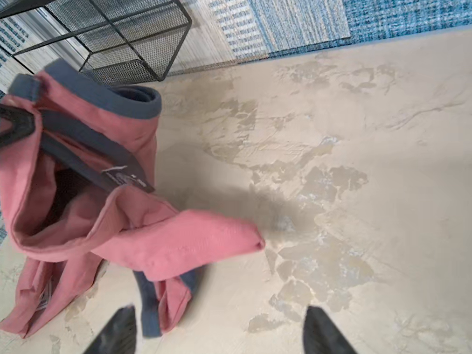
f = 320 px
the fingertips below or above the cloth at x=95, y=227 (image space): Below.
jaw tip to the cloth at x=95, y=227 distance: 18 cm.
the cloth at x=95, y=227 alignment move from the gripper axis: 10 cm left / 8 cm down.
